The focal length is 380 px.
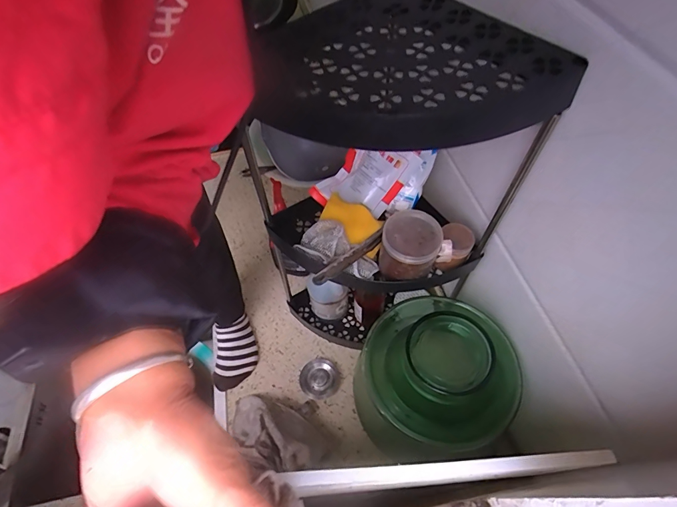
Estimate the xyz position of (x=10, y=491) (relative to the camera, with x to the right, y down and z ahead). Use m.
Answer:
(-0.613, 0.445, 0.716)

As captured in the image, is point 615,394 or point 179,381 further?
point 615,394

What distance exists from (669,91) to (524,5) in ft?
0.619

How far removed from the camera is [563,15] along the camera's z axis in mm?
341

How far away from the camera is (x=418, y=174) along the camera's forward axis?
611 mm

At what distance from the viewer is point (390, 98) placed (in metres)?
0.333

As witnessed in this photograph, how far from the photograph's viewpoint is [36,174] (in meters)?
0.104

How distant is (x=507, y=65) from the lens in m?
0.335

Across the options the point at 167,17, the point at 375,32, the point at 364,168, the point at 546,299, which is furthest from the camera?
the point at 364,168

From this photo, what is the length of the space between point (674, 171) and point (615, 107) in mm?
71

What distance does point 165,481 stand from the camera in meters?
0.190

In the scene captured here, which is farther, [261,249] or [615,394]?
[261,249]

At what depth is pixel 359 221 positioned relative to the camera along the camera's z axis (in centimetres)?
58.6

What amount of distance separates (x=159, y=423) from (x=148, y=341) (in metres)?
0.046

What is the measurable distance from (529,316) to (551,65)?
0.326m

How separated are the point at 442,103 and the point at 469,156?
0.267 m

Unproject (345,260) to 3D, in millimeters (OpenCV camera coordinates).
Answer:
(10, 10, 566)

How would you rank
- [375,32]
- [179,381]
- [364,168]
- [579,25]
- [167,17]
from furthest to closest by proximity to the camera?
[364,168]
[375,32]
[579,25]
[179,381]
[167,17]

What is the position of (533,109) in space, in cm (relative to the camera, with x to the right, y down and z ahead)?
(17.0, -12.5, 33.4)

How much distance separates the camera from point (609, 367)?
40.6cm

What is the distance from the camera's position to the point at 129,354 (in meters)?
0.211

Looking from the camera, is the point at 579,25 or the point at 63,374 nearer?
the point at 579,25
